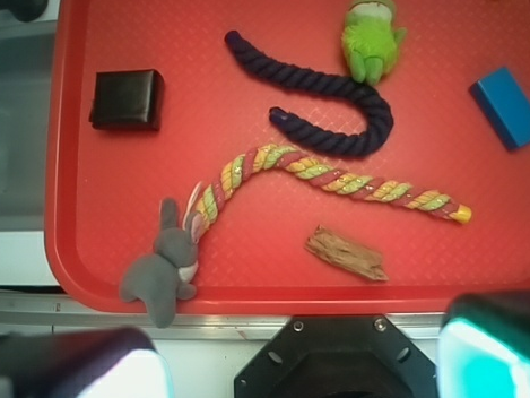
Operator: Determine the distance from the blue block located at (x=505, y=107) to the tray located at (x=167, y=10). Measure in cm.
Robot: 27.6 centimetres
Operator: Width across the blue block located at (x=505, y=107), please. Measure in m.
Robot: 0.033 metres
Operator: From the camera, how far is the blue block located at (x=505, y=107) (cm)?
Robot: 28.0 centimetres
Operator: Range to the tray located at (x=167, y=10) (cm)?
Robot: 28.7 centimetres
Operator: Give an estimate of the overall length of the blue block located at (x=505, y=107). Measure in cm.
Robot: 6.0 centimetres
